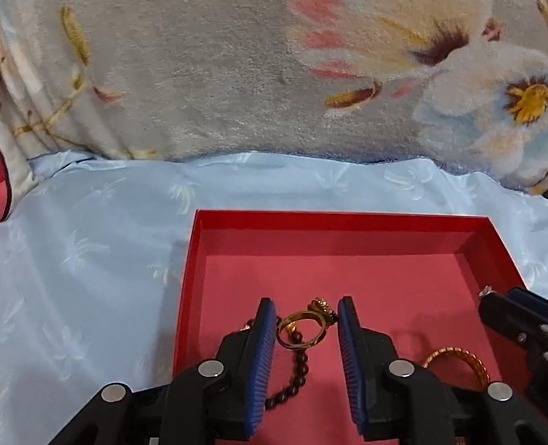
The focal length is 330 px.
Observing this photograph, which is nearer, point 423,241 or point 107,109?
point 423,241

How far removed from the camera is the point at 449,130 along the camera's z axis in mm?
309

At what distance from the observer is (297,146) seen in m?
0.353

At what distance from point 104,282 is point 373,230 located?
21.7 cm

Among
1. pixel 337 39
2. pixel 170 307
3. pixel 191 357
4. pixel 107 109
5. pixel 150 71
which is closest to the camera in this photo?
pixel 191 357

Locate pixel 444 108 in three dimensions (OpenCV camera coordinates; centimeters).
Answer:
(17.3, -11.8, 29.0)

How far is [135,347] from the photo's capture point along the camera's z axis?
0.201 metres

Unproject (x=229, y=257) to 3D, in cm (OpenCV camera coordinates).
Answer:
(-3.5, 2.8, 25.7)

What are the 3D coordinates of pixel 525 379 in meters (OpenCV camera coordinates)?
(0.185, 0.121, 0.170)

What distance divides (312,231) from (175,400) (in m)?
0.189

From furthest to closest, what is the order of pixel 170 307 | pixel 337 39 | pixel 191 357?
pixel 337 39
pixel 170 307
pixel 191 357

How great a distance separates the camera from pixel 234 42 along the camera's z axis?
0.859 feet

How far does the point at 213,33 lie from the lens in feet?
0.837

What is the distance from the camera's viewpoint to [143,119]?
1.077 ft

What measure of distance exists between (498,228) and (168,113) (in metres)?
0.367

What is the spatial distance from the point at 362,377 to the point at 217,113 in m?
0.307

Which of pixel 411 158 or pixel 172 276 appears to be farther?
pixel 411 158

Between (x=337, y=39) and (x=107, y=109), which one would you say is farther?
(x=107, y=109)

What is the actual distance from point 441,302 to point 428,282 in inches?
0.83

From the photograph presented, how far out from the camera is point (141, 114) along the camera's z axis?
1.063 feet

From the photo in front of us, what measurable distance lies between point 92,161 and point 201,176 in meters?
0.155

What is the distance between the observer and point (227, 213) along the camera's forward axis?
229mm

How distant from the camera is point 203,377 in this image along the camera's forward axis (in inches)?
2.91
